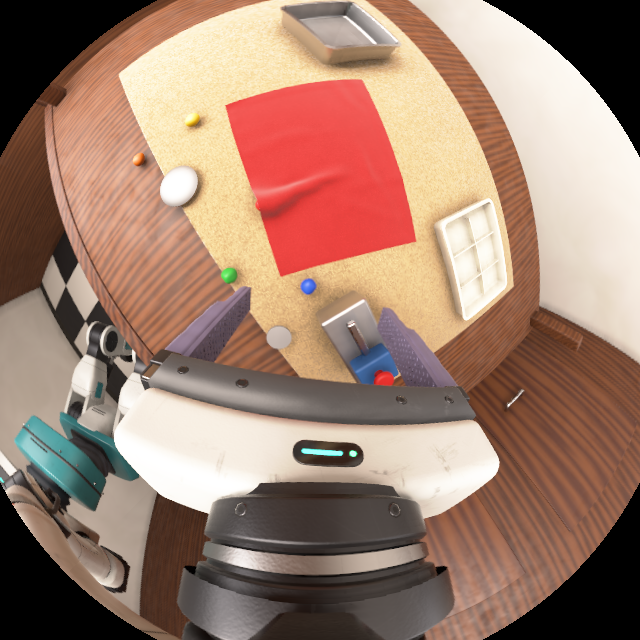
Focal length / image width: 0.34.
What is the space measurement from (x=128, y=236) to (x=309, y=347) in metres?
0.356

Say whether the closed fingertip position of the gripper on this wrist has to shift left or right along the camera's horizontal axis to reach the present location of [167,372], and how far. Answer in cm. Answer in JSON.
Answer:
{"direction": "left", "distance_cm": 5.2}

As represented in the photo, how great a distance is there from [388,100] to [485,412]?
0.915m

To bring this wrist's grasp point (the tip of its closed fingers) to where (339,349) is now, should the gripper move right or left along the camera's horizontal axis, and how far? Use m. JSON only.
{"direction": "right", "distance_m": 0.030}

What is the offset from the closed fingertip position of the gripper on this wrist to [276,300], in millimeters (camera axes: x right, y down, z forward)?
(-59, -16, 97)

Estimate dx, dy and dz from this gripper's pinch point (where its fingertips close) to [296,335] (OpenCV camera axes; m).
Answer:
(-0.033, 0.035, 0.123)

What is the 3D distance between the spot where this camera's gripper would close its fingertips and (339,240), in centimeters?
13.1

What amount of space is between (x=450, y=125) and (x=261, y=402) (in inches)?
19.46

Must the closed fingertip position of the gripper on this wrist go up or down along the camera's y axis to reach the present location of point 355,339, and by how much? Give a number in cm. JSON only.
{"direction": "down", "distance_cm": 3.7}

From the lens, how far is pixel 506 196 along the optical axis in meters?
0.312

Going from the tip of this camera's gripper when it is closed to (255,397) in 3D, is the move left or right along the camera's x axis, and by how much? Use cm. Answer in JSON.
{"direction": "left", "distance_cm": 1.7}

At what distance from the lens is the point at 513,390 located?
548mm

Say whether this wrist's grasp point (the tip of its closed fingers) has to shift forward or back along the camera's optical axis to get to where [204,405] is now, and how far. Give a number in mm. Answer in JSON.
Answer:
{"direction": "back", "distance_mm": 152}

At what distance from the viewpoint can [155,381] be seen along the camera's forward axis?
5.8 cm

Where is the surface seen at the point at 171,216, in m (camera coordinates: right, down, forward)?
(-0.218, -0.152, 0.239)

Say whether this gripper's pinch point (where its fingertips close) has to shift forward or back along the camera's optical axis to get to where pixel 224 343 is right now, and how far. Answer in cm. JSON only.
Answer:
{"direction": "back", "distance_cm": 6.6}

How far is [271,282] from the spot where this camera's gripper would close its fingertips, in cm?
11.5

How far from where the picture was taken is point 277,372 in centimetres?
36.6

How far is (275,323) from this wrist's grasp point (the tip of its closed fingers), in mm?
127

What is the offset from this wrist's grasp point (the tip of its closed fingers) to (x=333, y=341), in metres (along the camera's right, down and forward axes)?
(0.022, 0.040, 0.081)
